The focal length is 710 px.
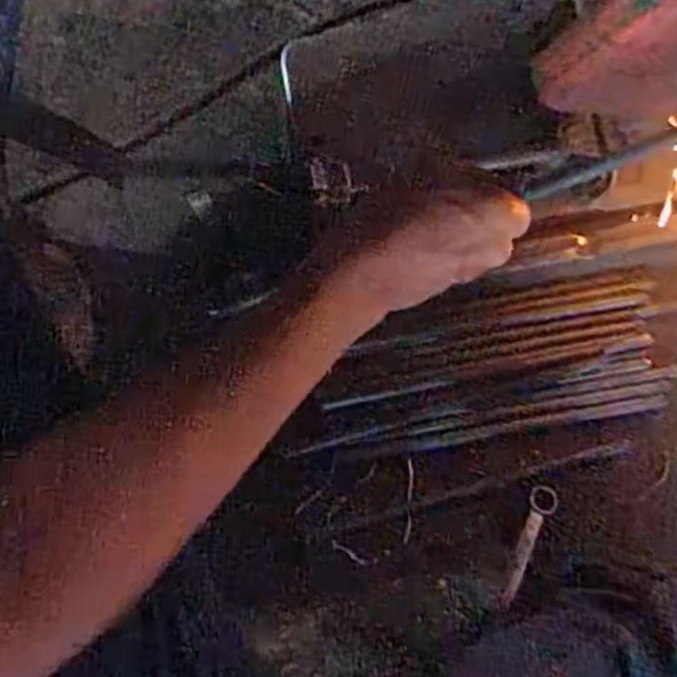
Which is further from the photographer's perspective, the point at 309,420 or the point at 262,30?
the point at 262,30

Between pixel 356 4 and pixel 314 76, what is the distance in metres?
0.09

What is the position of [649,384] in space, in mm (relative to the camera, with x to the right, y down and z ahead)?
(294, 43, 676)

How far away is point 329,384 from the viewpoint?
0.65 meters

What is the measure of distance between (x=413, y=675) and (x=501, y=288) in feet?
1.12

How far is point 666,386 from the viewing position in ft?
2.22

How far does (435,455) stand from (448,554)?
0.287 ft

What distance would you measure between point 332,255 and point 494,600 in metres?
0.34

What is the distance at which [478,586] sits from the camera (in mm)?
621

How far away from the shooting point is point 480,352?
66.6 centimetres

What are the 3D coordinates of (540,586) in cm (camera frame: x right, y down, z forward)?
(17.5, 21.4, 62.2)

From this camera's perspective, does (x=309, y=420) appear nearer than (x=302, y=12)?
Yes

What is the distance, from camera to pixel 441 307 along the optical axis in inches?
26.24

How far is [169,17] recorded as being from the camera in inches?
28.21

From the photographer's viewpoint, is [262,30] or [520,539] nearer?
[520,539]

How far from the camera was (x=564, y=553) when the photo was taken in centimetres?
63.3

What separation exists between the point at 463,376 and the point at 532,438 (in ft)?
0.28

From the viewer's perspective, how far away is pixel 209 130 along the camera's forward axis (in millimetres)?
702

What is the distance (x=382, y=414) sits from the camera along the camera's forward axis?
651 mm

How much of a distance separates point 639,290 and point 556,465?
18.4 centimetres

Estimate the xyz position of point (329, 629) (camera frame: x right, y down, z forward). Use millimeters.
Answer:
(-7, 230, 565)
